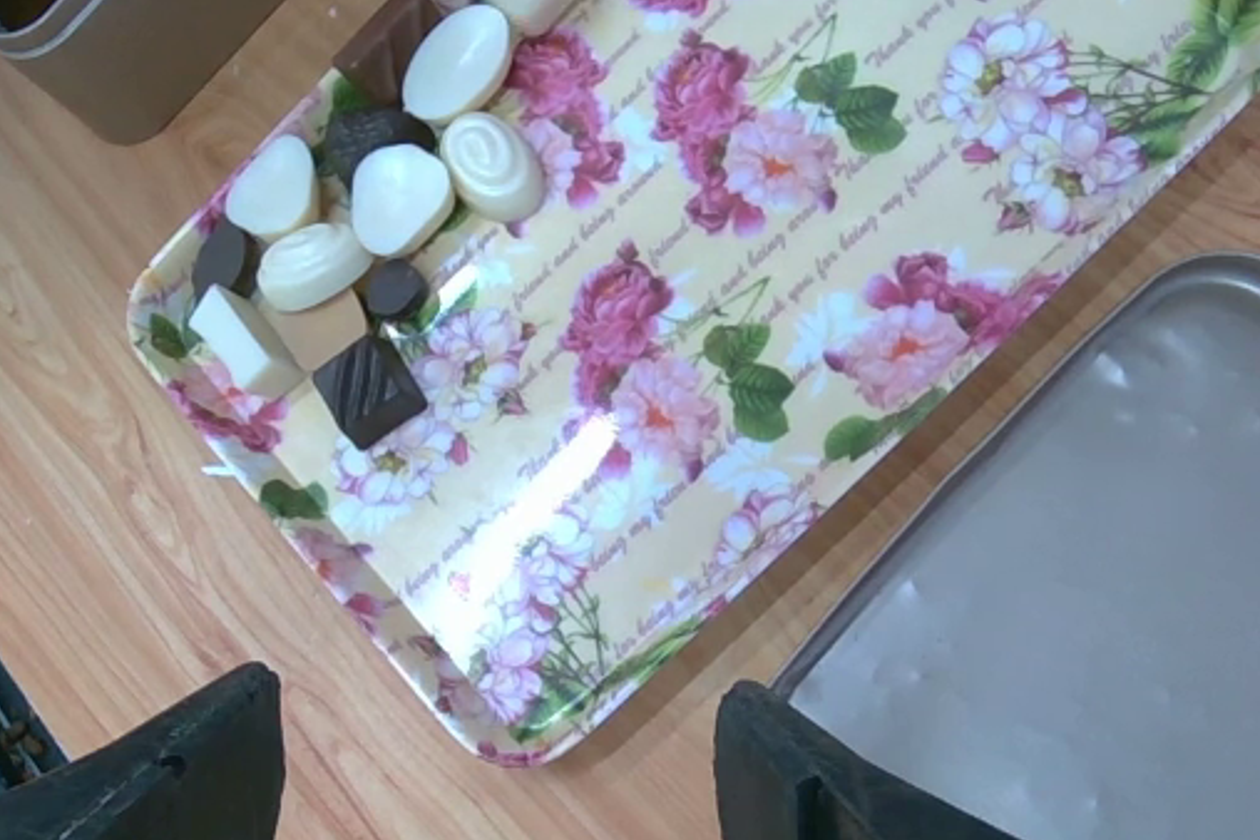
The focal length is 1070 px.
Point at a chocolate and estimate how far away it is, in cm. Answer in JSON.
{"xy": [369, 391], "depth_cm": 32.0}
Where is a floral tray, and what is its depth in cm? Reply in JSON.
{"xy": [853, 150], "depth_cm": 30.5}
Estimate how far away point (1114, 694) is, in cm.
26.7
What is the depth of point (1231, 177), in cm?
28.0
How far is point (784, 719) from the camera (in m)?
0.122
